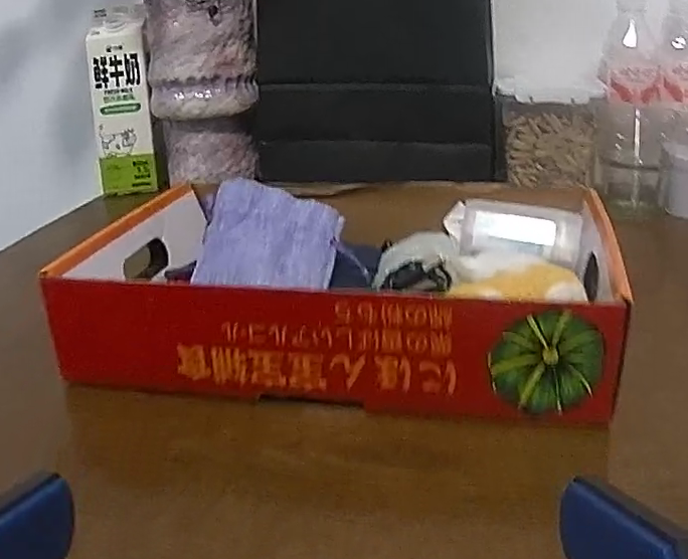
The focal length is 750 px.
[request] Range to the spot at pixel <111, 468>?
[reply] 35.9 centimeters
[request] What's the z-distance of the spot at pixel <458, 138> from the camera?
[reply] 77.1 centimeters
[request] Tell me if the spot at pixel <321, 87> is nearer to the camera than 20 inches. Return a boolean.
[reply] False
